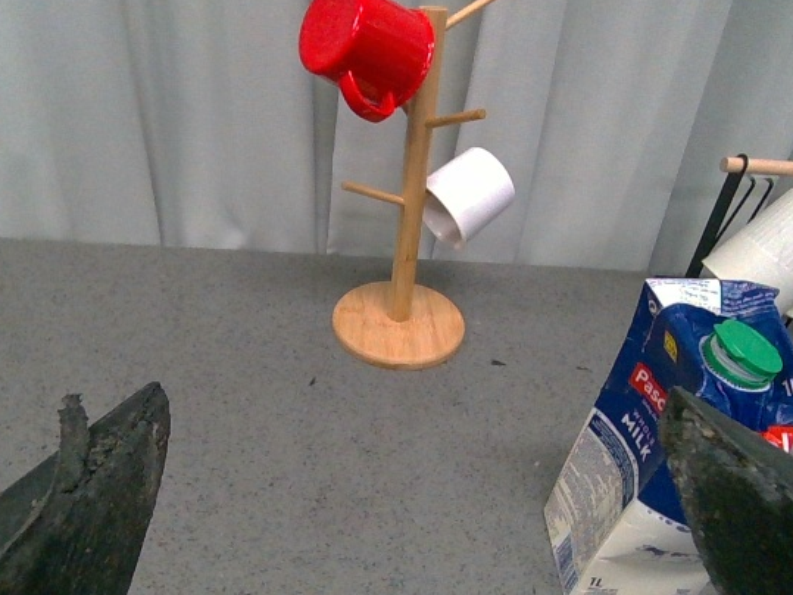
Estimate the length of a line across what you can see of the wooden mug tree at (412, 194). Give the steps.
Real size ≈ 29.1 cm
Opposite edges: (388, 367), (440, 7)
Size in pixels = sqrt((440 - 388)^2 + (367 - 7)^2) = 364 px
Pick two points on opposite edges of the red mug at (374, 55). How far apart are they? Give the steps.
Real size ≈ 9.2 cm
Opposite edges: (303, 20), (423, 80)
Size in pixels = sqrt((423 - 303)^2 + (80 - 20)^2) = 134 px
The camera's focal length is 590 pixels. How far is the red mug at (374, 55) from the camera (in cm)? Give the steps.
Depth = focal length * real size / size in pixels = 590 * 9.2 / 134 = 40.5 cm
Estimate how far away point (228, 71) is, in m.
0.58
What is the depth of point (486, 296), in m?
0.64
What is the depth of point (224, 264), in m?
0.66
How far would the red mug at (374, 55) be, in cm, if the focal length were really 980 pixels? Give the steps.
Depth = focal length * real size / size in pixels = 980 * 9.2 / 134 = 67.3 cm
